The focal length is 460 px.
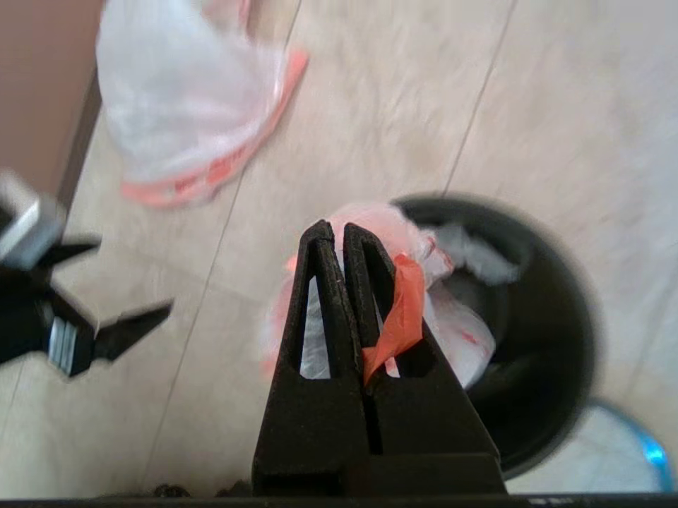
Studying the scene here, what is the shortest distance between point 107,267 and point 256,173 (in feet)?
1.025

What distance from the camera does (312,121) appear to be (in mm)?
681

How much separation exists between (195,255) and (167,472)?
14.25 inches

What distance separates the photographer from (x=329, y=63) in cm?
66.5

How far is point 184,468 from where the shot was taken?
2.350 feet

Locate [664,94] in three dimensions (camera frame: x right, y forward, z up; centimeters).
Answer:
(39.3, 57.3, 19.4)

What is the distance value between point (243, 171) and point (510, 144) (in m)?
0.391

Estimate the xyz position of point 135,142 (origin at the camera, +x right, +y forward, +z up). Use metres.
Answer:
(-0.307, 0.656, 0.169)

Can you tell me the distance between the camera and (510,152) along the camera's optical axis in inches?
24.50

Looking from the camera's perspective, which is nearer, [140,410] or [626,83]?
[626,83]

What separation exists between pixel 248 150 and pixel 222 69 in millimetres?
124

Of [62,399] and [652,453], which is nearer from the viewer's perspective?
[652,453]

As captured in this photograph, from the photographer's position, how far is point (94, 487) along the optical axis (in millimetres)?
759

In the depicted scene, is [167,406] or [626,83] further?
[167,406]

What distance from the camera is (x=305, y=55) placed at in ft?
2.195

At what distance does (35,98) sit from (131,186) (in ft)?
0.608

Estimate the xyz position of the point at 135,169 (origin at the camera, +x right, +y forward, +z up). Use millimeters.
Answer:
(-323, 690, 134)

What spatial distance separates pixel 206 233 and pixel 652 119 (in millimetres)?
629

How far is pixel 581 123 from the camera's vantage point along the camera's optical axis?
23.44 inches

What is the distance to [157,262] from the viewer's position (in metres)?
0.736

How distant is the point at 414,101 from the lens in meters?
0.653
